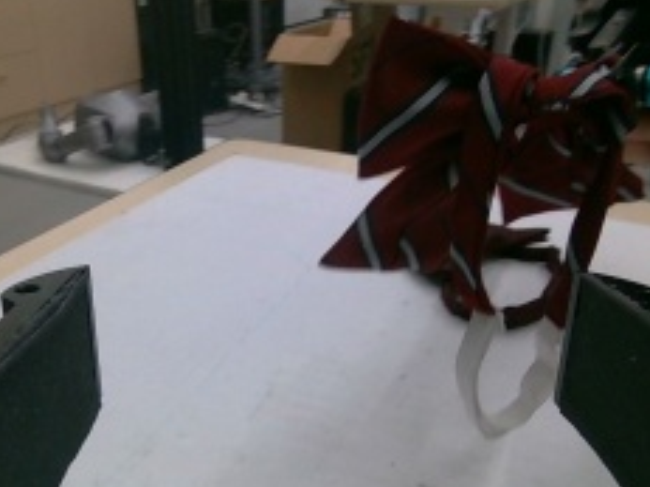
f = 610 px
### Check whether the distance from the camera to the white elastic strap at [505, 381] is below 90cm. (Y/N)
Y

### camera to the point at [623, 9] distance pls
29.9cm

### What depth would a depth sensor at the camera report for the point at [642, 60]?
25.6cm

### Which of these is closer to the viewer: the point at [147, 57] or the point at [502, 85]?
the point at [502, 85]

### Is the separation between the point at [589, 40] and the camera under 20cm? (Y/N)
N

